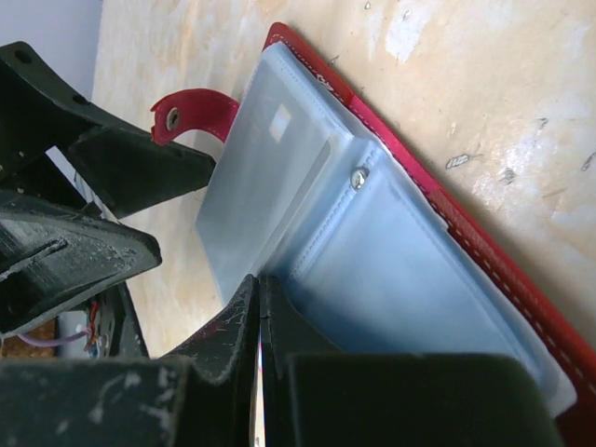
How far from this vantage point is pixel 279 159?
0.440 ft

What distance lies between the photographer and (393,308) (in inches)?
3.94

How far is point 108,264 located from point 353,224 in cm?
9.2

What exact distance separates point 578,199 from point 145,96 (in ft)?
1.051

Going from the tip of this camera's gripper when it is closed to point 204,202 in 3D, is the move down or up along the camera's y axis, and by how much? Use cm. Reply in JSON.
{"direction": "up", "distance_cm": 3.1}

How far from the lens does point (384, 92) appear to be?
11.7cm

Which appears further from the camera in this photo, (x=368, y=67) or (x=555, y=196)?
(x=368, y=67)

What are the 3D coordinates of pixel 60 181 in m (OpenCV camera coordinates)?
(-0.131, -0.023, 0.212)

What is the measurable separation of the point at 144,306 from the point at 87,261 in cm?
17.2

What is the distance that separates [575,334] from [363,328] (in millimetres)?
48

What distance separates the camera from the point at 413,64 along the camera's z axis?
0.109m

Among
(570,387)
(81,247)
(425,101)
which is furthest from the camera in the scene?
(81,247)

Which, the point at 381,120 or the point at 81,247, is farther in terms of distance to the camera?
the point at 81,247

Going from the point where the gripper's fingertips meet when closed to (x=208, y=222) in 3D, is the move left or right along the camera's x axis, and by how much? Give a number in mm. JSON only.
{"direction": "left", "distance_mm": 28}

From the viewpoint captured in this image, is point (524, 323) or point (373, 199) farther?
point (373, 199)

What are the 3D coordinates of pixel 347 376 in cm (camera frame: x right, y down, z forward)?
(0.4, 1.3, 3.3)

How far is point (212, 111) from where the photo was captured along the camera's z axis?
171mm

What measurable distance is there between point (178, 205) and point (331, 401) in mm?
235

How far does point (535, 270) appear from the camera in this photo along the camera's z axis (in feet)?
0.271

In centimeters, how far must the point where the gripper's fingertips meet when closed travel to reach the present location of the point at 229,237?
2.7

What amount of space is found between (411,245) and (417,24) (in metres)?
0.059

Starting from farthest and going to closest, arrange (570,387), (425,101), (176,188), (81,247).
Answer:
(176,188), (81,247), (425,101), (570,387)

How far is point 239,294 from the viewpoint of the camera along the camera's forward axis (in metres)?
0.119

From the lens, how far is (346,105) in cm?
12.2

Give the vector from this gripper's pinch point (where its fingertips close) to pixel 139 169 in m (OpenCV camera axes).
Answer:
(-0.067, -0.048, 0.050)

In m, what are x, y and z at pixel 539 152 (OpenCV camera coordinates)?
(0.048, -0.014, 0.083)

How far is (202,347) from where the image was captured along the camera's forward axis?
80mm
